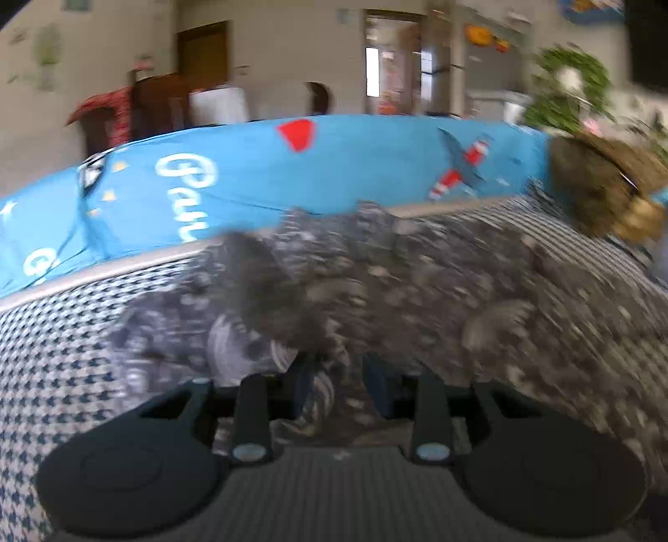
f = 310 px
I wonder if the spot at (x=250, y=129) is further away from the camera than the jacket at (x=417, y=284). Yes
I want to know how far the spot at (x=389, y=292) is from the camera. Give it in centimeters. 30.3 centimeters from the camera.
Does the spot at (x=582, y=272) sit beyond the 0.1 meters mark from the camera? Yes
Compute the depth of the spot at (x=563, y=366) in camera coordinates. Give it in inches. Maybe 7.8 inches.
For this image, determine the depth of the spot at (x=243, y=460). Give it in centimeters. It's about 5.9 centimeters away.
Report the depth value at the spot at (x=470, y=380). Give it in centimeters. Looks like 20.4 centimeters.
